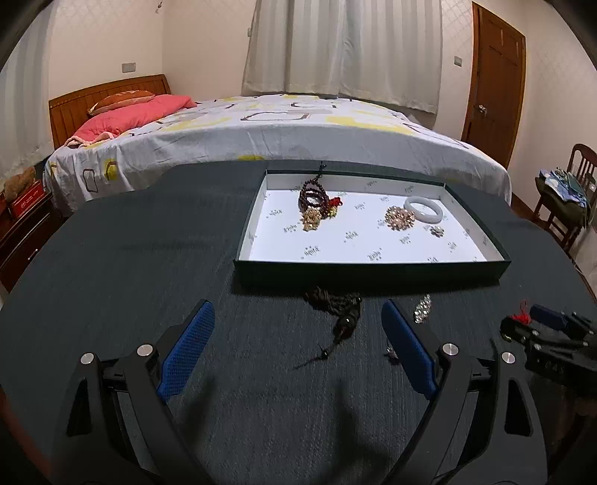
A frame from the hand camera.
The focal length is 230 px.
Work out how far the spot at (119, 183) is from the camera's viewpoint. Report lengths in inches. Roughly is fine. It's about 24 inches away.
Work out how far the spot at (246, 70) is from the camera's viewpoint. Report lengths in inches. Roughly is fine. It's about 59 inches away.
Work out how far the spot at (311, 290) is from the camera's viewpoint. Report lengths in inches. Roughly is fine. It's about 8 inches away.
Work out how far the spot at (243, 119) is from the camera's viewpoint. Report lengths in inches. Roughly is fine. It's about 25 inches away.
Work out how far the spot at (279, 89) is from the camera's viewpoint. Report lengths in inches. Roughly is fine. It's about 62 inches away.
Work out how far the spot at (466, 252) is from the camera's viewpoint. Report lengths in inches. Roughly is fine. It's about 10 inches away.
